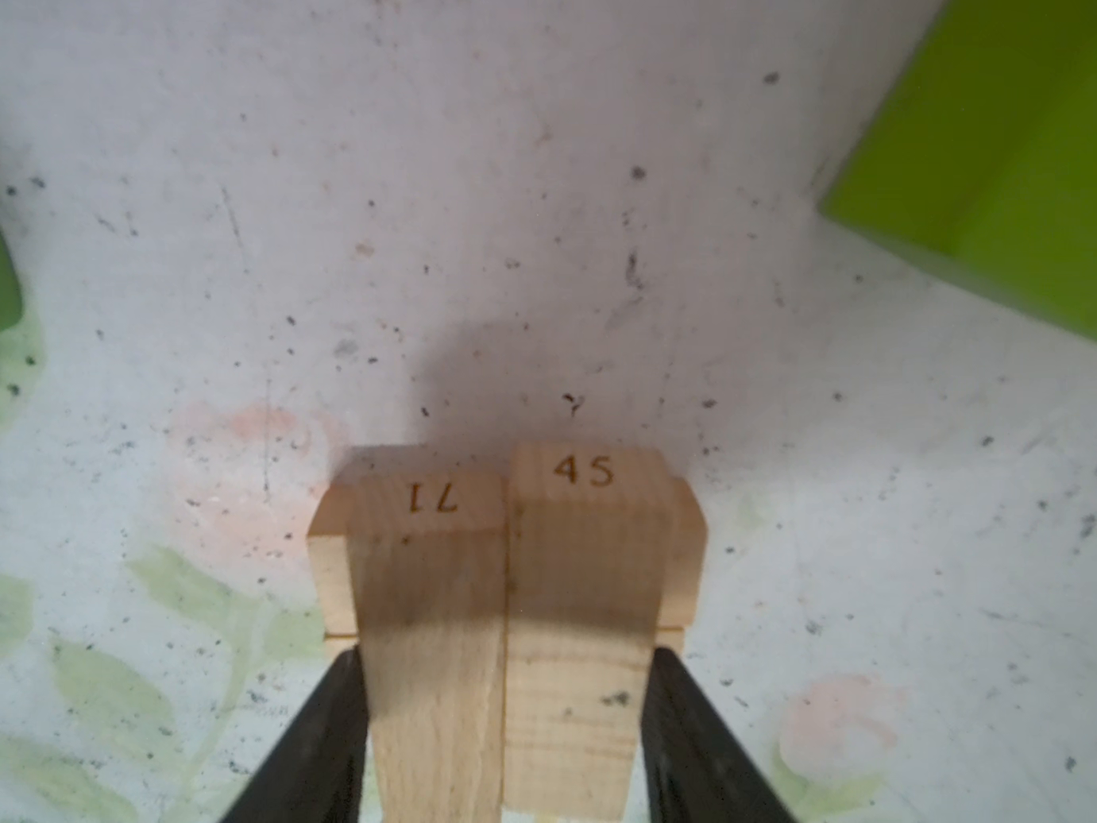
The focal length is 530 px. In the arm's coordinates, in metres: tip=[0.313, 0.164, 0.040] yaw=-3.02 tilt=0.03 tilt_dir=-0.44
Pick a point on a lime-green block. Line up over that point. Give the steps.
Lime-green block: at (1074, 136)
Spot straight below the gripper: (500, 680)
Error right in the image ≈ 0.063 m
Error up in the image ≈ 0.083 m
Image right, in the arm's axes = (cos(yaw), sin(yaw)) = (cos(-3.02), sin(-3.02)) = (-0.993, -0.121)
Image up, in the arm's axes = (-sin(yaw), cos(yaw)) = (0.121, -0.993)
Move = error right · image right + error up · image up = 0.063 · (-0.993, -0.121) + 0.083 · (0.121, -0.993) = (-0.053, -0.090) m
New position = tip + move = (0.313, 0.164) + (-0.053, -0.090) = (0.260, 0.074) m
Distance to move = √((-0.053)² + (-0.090)²) = 0.104 m
Lined up before the move (within 0.02 m)? 0.104 ≥ 0.02, so no
